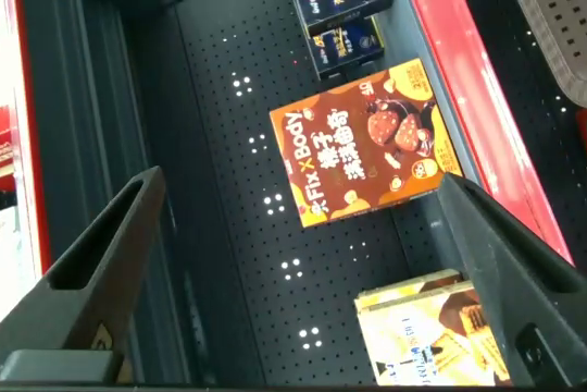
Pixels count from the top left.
Prompt: For a 12 cm opening, is the brown snack box near (367, 142) narrow enough? Answer yes or no.
Response: no

Prompt: How far is the perforated back panel from the yellow box near (432, 338)?
Response: 37.2 cm

